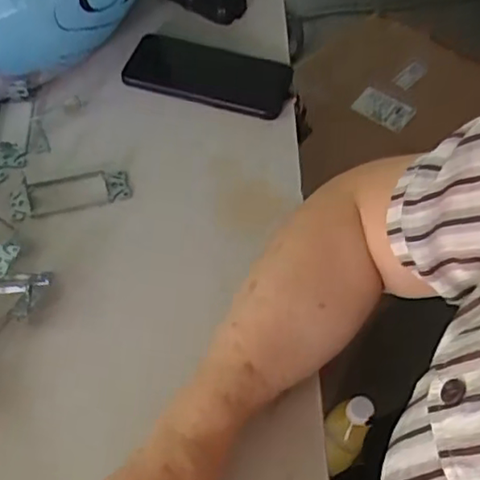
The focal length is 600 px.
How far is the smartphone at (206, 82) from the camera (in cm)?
62.8
